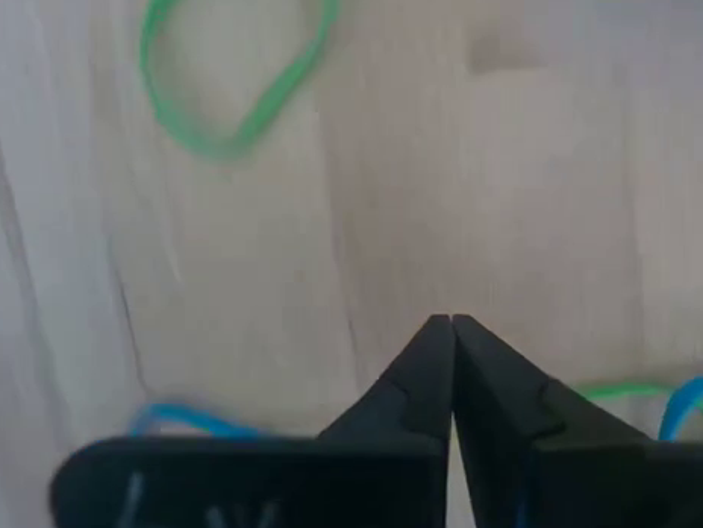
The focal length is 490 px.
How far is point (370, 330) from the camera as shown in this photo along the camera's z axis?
6.06 inches

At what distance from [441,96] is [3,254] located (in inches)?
5.48

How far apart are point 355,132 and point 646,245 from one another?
9.7cm

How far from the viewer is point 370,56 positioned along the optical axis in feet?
0.470

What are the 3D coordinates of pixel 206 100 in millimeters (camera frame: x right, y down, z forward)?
(-42, -48, 148)

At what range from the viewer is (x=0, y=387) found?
0.535ft

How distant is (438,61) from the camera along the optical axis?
14.2 centimetres

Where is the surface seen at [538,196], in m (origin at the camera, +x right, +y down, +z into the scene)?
(0.057, -0.021, 0.145)

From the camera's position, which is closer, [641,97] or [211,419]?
[641,97]

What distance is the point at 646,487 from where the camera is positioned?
1.30 inches

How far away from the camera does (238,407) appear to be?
0.160 meters

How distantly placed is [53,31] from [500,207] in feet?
0.455

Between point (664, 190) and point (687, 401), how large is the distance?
69 mm

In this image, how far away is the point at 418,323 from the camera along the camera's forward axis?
153 mm

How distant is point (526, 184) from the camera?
14.5 cm

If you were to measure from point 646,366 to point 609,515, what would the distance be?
135 mm

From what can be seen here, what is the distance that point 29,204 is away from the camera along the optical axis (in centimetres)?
15.5

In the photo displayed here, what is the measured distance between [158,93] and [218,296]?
62 millimetres

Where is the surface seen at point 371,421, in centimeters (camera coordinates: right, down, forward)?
(0.3, 2.0, 6.2)
